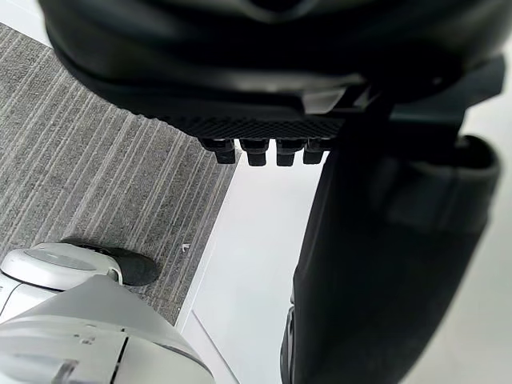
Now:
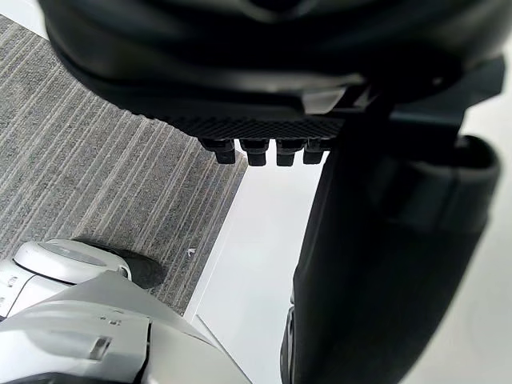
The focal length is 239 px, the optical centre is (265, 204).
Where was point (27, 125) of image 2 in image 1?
[10, 125]
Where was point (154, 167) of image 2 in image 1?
[143, 162]
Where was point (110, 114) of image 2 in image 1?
[95, 109]
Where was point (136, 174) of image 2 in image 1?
[125, 171]
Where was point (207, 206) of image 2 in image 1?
[200, 200]
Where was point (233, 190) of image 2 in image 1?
[225, 183]
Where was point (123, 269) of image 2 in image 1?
[114, 271]
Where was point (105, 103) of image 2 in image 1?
[88, 98]
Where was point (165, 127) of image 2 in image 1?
[152, 121]
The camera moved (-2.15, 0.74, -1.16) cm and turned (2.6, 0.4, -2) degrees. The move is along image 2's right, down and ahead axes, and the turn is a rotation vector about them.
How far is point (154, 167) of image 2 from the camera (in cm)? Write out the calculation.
In image 1: (143, 162)
Lens distortion: small
With the camera's turn undone = (143, 162) rotated by (-2.6, -0.4, 2) degrees = (143, 169)
Shift in x = 143 - 154 = -11 px
Pixels from centre = 143 - 265 = -122 px
Depth = (focal length * move right - pixels from centre * move ahead) / shift = (239 * (-2.15) - (-122) * (-1.16)) / (-11) = (-513.85 - 141.52) / (-11) = -655.37 / (-11) = 59.6 cm
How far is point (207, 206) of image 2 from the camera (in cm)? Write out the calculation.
In image 1: (200, 200)
Lens distortion: small
With the camera's turn undone = (200, 200) rotated by (-2.6, -0.4, 2) degrees = (198, 209)
Shift in x = 198 - 207 = -9 px, too small to triangulate
Depth by eye ~ 64.5 cm
